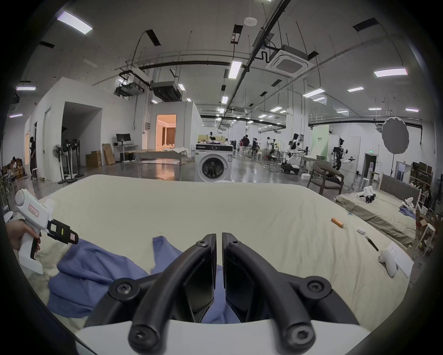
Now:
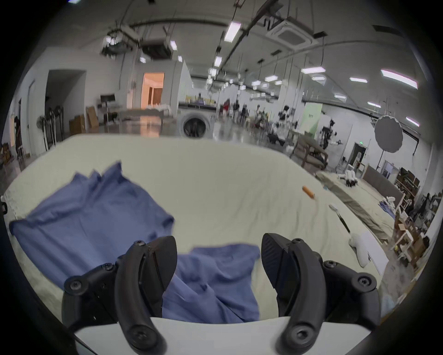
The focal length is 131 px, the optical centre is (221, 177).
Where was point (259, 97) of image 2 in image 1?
[267, 129]
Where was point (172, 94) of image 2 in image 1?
[185, 133]
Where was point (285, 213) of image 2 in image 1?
[323, 249]
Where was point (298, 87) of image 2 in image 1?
[303, 113]
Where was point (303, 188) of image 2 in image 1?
[332, 220]
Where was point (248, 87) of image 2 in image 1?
[255, 120]
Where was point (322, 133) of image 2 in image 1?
[334, 154]
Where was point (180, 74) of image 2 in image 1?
[191, 114]
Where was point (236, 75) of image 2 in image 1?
[243, 110]
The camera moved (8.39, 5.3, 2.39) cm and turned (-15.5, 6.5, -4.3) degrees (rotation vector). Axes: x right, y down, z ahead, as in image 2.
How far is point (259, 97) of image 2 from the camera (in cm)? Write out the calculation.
Same point in image 1: (267, 129)
Lens distortion: too large to triangulate
Depth ≈ 686.7 cm
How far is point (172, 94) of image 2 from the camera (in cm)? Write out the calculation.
Same point in image 1: (185, 133)
Lens distortion: too large to triangulate
Depth ≈ 538.2 cm
